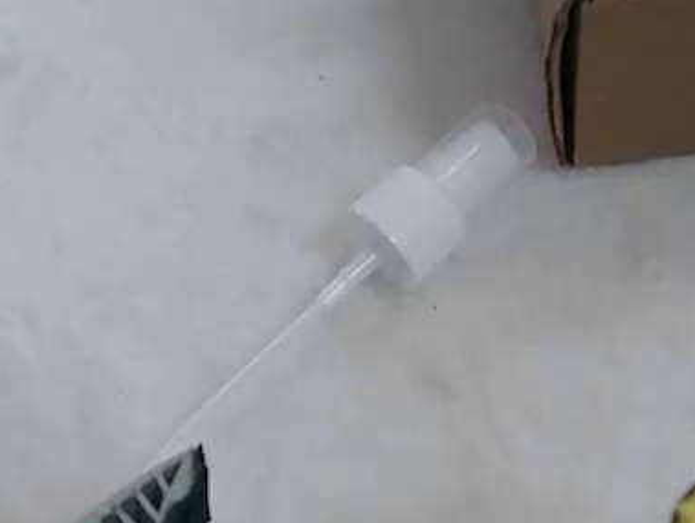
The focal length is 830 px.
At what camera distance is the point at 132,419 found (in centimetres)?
19.4

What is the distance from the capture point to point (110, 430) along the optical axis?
0.193 meters

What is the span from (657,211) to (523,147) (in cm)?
3.3

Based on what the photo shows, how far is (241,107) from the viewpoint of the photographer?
22.9 cm

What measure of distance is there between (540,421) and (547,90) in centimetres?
7.8

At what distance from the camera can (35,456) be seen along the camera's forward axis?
0.636 ft

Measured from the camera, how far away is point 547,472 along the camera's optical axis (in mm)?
172

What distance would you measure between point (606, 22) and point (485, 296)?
6.2 centimetres

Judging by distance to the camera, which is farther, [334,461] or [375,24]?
[375,24]

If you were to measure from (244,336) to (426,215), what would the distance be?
0.166ft

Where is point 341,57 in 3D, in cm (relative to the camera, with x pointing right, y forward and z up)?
(-0.2, 23.1, 5.5)

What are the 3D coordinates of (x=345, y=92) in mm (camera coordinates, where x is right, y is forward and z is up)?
(-1, 225, 45)

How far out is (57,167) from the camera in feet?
0.758

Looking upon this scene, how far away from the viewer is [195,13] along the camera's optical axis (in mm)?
250

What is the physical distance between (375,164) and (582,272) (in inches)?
2.22

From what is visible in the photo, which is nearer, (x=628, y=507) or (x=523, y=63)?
(x=628, y=507)

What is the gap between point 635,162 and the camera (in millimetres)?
204

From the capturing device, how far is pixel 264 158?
0.220m

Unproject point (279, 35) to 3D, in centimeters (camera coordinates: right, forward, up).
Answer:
(-1.9, 23.9, 6.4)

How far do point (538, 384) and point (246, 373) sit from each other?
0.216ft
